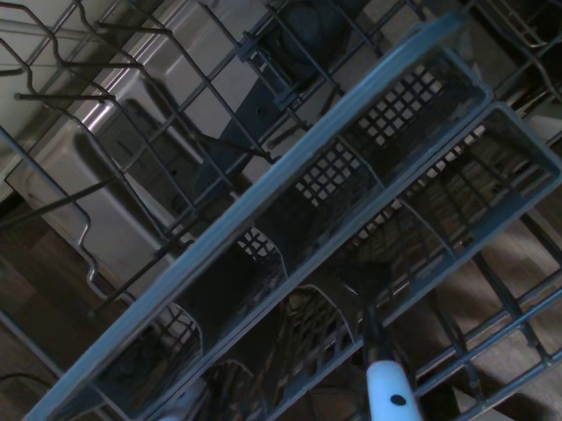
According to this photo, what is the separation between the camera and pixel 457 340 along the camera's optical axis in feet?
0.827

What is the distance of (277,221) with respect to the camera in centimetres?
28.2

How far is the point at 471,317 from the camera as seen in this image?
1.066m

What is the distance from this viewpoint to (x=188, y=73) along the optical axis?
72.6 centimetres

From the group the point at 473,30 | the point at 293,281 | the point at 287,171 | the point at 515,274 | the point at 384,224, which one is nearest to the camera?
the point at 287,171

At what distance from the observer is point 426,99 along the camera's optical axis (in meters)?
0.334

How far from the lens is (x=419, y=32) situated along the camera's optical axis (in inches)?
5.58

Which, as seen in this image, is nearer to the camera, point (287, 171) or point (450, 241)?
point (287, 171)

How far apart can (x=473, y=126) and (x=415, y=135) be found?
0.065 metres

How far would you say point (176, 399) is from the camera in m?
0.283

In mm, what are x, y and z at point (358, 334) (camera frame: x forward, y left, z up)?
(249, -33, -57)

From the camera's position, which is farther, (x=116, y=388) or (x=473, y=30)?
(x=473, y=30)

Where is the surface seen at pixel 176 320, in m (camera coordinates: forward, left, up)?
(0.355, 0.075, -0.072)

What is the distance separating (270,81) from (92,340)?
984 mm

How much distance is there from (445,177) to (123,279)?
23.33 inches

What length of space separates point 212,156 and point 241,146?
0.95 inches

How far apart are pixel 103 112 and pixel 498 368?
0.895m

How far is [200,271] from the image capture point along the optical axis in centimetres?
16.6

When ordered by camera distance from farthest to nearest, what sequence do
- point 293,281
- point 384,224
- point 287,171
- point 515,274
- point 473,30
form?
point 515,274, point 473,30, point 384,224, point 293,281, point 287,171

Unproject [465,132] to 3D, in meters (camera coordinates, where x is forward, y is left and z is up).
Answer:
(0.211, -0.071, 0.033)

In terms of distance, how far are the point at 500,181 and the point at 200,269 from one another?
0.162 metres

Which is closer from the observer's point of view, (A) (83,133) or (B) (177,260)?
(B) (177,260)

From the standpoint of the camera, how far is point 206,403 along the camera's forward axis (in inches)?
11.67
